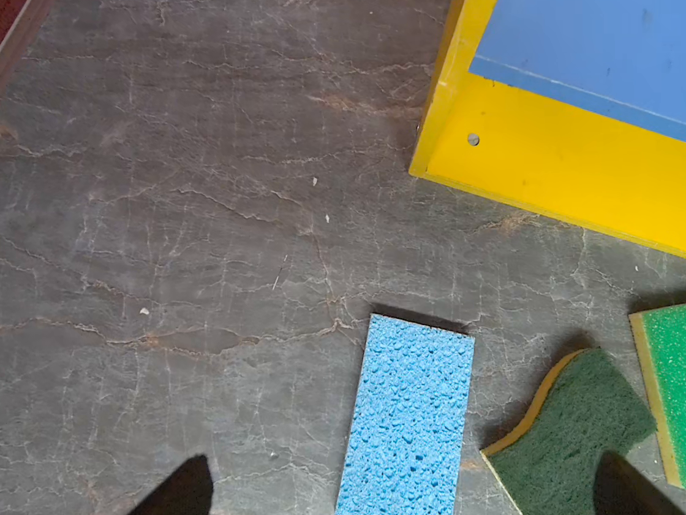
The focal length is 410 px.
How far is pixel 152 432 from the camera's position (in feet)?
0.966

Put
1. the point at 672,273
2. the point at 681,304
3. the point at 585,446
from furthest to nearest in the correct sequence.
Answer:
the point at 672,273
the point at 681,304
the point at 585,446

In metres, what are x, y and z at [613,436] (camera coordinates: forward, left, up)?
(0.260, -0.183, -0.113)

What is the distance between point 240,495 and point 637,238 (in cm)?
33.7

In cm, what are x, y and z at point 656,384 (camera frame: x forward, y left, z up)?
(27.0, -22.4, -8.5)

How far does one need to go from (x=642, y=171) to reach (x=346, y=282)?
10.00 inches

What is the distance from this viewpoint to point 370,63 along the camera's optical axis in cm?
33.9

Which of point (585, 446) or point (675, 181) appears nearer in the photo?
point (585, 446)

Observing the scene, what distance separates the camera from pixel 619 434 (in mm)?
260

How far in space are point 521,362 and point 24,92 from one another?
412mm

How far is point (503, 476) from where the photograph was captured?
260mm

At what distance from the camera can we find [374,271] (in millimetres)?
309

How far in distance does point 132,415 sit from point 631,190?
1.292 ft

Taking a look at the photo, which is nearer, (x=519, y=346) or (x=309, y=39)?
(x=519, y=346)

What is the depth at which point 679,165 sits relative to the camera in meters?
0.304

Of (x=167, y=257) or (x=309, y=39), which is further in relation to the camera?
(x=309, y=39)

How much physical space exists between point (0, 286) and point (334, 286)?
0.726ft

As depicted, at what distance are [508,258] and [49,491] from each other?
33.5cm

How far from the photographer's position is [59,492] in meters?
0.290

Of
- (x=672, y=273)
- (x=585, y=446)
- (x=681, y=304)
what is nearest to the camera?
(x=585, y=446)

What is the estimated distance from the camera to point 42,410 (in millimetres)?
299

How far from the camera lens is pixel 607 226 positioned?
0.299m

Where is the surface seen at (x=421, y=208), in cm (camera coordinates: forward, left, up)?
(31.6, -6.2, 3.6)
